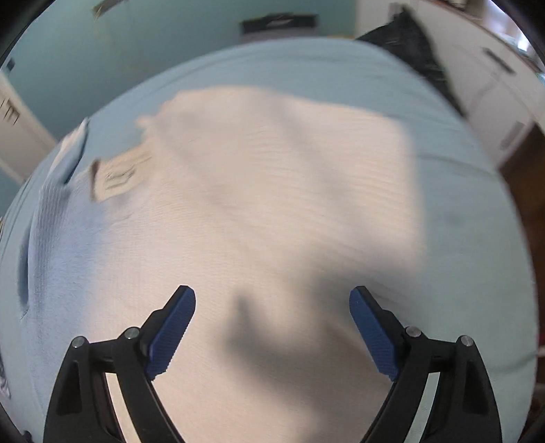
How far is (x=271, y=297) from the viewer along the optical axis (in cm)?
20.1

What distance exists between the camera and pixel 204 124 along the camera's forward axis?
0.31m

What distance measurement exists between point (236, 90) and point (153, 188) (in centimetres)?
23.0

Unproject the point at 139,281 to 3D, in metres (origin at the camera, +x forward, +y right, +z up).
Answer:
(0.222, -0.167, -0.073)

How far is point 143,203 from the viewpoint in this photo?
0.883 feet

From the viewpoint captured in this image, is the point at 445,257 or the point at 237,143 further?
the point at 237,143

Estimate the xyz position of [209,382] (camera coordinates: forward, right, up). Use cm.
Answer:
(16.8, -6.6, -16.6)

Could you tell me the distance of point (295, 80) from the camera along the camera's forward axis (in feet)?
1.19

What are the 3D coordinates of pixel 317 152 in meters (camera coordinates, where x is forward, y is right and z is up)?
(0.238, 0.053, 0.081)

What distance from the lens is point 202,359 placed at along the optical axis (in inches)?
7.07

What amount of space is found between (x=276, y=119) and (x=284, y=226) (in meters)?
0.17

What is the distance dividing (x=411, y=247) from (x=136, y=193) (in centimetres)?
38.2

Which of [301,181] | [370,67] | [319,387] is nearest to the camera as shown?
[319,387]

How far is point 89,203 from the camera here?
0.947ft

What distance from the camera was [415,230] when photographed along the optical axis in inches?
8.44

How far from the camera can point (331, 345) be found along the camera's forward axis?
17.5 cm

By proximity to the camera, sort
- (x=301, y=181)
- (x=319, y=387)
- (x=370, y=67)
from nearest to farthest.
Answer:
1. (x=319, y=387)
2. (x=301, y=181)
3. (x=370, y=67)

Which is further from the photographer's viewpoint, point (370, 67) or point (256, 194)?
point (370, 67)

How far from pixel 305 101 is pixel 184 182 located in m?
0.21

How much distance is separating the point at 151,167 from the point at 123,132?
21.3 cm

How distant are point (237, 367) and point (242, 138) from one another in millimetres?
277

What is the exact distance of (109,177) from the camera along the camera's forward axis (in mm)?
308

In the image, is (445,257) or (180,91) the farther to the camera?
(180,91)
